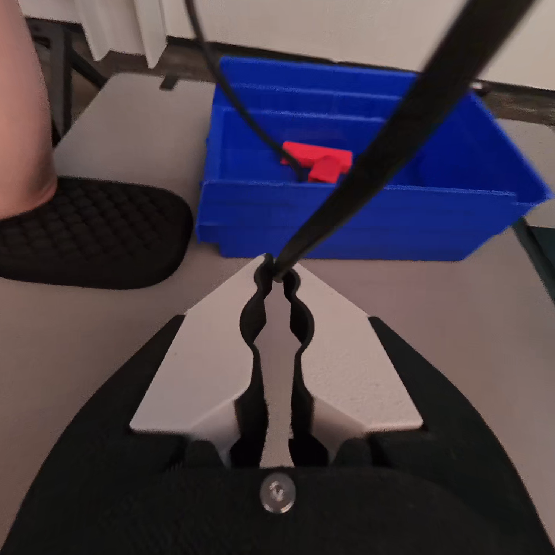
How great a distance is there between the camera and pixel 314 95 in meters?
0.360

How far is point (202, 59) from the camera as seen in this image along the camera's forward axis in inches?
88.22

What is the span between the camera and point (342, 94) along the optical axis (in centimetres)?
36.1

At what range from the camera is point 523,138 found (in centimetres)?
50.2

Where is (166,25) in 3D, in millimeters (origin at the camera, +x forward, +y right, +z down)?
(2228, -801, -1822)

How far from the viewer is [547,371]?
0.265m

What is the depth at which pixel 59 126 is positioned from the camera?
3.921ft

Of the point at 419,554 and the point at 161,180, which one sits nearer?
the point at 419,554

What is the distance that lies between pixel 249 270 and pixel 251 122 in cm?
26.7

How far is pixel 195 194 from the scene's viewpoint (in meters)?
0.356

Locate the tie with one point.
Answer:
(234, 100)

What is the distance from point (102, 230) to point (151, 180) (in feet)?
0.338

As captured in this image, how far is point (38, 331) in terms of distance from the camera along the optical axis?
0.810 feet

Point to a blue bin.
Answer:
(350, 227)

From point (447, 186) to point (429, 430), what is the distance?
0.371 metres

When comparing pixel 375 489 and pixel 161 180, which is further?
pixel 161 180

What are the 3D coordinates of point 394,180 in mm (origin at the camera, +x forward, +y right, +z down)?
(400, 156, -129)

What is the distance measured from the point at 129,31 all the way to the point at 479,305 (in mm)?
2717
